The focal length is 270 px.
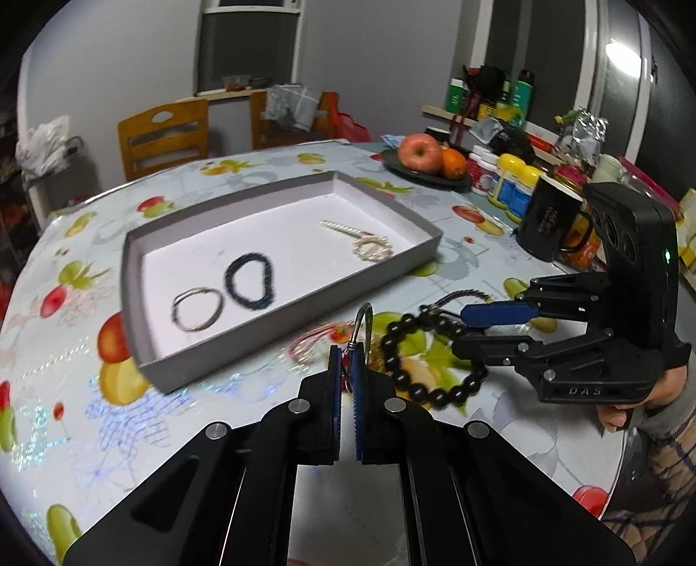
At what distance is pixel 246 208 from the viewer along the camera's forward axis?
0.306m

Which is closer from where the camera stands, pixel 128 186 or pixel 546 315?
pixel 546 315

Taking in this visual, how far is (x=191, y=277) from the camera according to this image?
0.734 feet

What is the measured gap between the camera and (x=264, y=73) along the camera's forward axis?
0.984 meters

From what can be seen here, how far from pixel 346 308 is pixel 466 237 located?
0.743 feet

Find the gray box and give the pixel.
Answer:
[279, 301]

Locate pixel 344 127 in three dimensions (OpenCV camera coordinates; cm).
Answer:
(-2.0, -76.6, 111.6)

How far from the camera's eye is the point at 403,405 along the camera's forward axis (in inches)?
3.08

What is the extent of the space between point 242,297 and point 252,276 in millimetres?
29

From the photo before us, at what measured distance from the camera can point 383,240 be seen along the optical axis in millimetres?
292

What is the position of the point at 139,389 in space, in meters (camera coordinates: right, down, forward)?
(-0.150, 0.073, 0.138)

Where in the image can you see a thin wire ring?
[363, 325]

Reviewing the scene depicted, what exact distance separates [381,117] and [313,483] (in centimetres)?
145.7

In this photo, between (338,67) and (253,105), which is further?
(338,67)

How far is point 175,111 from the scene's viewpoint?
746 millimetres

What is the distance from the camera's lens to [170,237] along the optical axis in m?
0.255

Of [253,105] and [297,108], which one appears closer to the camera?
[253,105]

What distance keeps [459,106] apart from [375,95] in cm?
52.0

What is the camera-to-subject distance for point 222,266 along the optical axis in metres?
0.241
